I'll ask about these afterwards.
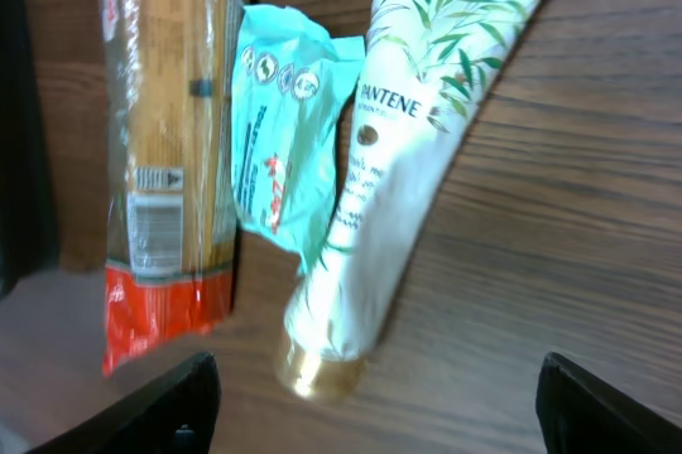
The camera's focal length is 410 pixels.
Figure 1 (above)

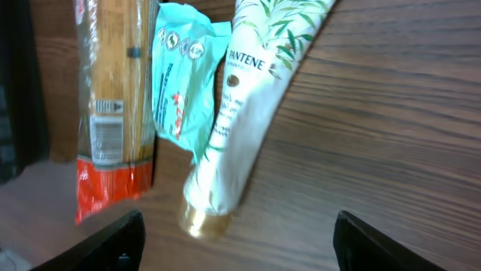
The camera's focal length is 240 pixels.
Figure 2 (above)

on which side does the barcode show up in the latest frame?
left
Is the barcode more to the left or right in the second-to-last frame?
left
